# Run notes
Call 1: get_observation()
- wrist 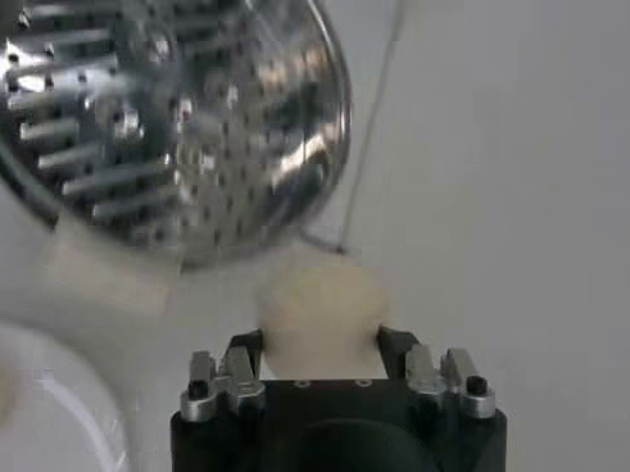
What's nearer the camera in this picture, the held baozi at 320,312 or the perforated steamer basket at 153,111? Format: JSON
{"result": "held baozi"}
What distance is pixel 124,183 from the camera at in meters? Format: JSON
{"result_m": 0.34}
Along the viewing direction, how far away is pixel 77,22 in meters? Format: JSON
{"result_m": 0.34}
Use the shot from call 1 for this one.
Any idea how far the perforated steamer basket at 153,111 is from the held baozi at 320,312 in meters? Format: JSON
{"result_m": 0.24}
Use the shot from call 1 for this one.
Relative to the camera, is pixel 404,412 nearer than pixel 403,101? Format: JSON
{"result": true}
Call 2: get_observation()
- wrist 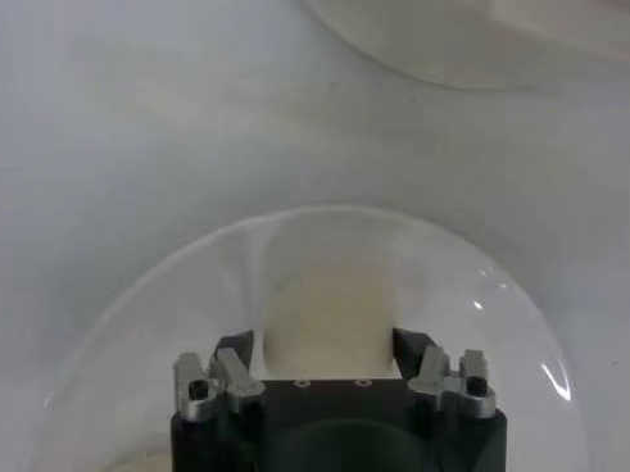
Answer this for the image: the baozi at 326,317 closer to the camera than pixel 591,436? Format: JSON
{"result": true}
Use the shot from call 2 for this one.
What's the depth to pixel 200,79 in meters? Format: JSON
{"result_m": 0.23}
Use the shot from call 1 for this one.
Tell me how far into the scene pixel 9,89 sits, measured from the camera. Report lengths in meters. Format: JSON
{"result_m": 0.30}
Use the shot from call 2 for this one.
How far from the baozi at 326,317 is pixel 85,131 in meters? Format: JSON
{"result_m": 0.16}
